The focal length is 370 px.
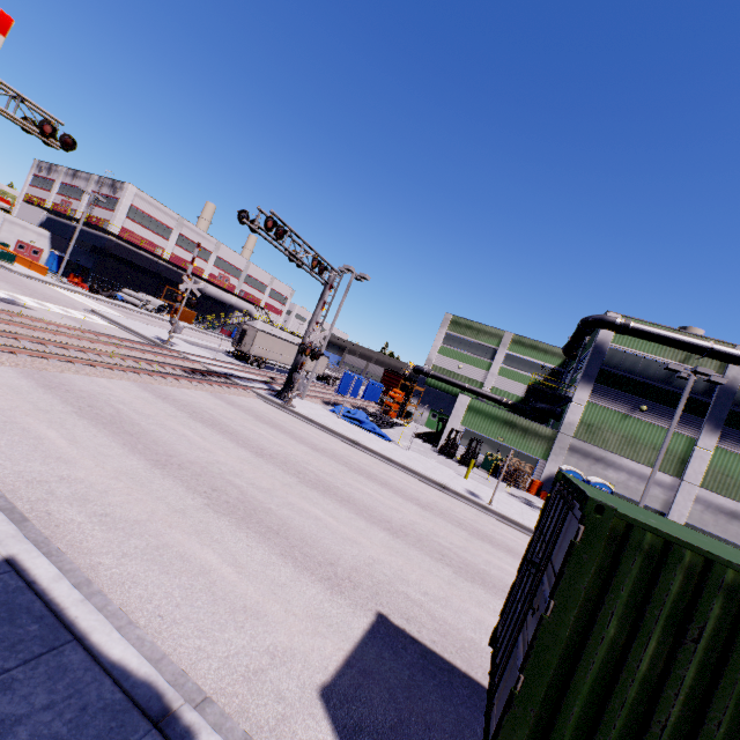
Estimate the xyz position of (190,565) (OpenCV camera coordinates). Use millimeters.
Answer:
(-2823, 3077, 5809)

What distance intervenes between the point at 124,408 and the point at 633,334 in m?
30.6

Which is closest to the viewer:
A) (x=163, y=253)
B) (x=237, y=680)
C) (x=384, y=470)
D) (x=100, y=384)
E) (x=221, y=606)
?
(x=237, y=680)

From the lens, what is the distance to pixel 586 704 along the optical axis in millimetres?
2750

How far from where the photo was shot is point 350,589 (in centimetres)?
692

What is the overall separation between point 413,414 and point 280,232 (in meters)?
33.5

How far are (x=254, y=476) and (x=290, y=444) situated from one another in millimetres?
4656

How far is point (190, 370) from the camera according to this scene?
20.6 m

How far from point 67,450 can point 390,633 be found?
7.33 m

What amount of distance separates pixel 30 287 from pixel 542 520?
38.9 metres

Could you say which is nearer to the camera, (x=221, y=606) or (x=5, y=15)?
(x=221, y=606)

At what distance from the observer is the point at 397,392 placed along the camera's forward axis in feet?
137

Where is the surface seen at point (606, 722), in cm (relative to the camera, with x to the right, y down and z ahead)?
(171, 254, 267)

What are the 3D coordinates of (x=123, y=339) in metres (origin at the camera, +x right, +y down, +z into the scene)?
(-14.28, -1.77, 21.41)

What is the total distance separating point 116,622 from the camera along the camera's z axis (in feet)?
14.1

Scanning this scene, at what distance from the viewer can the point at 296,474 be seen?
1178 cm

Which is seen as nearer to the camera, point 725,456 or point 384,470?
point 384,470

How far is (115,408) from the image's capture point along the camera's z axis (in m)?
11.1

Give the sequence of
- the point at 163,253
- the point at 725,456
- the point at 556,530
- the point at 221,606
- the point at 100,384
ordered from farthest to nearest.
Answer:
the point at 163,253
the point at 725,456
the point at 100,384
the point at 221,606
the point at 556,530

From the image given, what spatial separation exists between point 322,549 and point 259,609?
8.19 ft

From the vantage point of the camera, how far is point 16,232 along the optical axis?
47406 millimetres

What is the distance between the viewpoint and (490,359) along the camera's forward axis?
4666 cm
